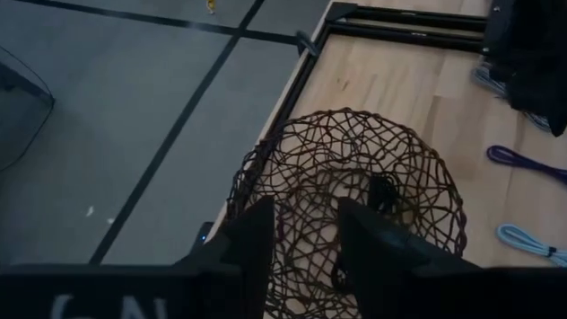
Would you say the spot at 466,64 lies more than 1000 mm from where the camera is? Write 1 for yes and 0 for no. 0
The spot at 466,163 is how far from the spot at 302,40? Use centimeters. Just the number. 40.9
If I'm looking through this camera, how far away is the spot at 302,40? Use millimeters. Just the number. 641
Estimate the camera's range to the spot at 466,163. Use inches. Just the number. 18.6
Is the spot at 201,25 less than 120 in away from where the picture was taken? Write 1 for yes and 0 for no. 1
